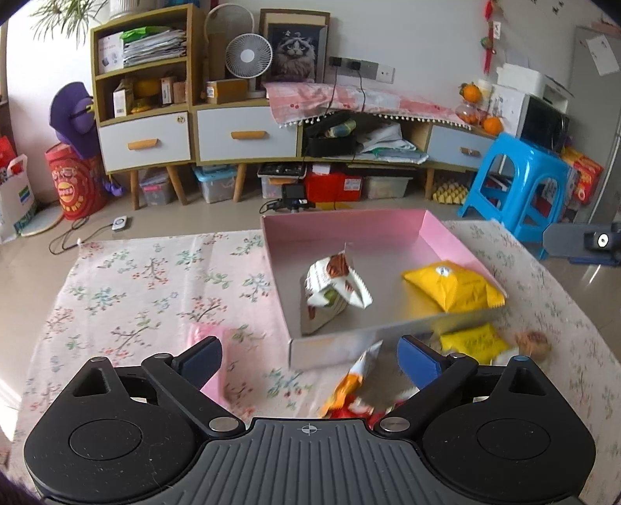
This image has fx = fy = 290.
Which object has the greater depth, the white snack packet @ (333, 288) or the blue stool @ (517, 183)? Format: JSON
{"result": "blue stool"}
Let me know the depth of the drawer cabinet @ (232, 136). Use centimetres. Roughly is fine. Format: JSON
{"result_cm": 95}
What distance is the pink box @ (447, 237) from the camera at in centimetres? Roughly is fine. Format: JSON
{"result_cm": 38}
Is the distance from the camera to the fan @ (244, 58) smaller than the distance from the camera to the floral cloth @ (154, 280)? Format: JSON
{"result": false}
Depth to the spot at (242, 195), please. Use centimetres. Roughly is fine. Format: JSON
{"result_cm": 118}
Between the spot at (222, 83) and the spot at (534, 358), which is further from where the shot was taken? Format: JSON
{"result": "spot at (222, 83)"}
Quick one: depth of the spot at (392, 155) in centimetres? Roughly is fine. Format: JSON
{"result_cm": 109}
